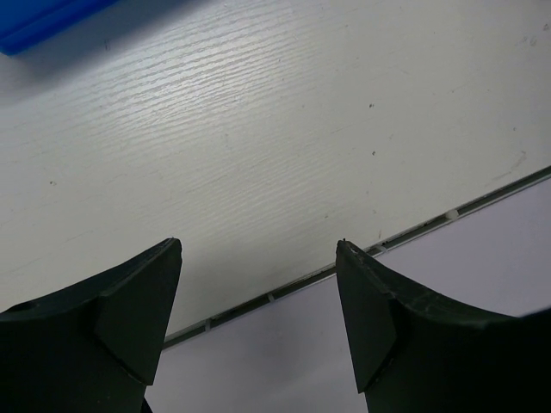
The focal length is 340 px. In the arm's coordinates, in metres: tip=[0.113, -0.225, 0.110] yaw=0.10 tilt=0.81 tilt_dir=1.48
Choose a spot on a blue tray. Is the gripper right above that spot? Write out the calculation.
Blue tray: at (29, 21)
Going straight down, the gripper lands at: (236, 220)
Error right in the image ≈ -0.122 m
Error up in the image ≈ 0.123 m
Image right, in the arm's axes = (cos(yaw), sin(yaw)) = (cos(0.10), sin(0.10)) = (0.995, 0.100)
Image up, in the arm's axes = (-sin(yaw), cos(yaw)) = (-0.100, 0.995)
Move = error right × image right + error up × image up = -0.122 × (0.995, 0.100) + 0.123 × (-0.100, 0.995) = (-0.134, 0.110) m
Target = tip + move = (0.113, -0.225) + (-0.134, 0.110) = (-0.021, -0.115) m
Length of the move = √((-0.134)² + 0.110²) = 0.173 m
Lined up (within 0.02 m)? 0.173 ≥ 0.02, so no
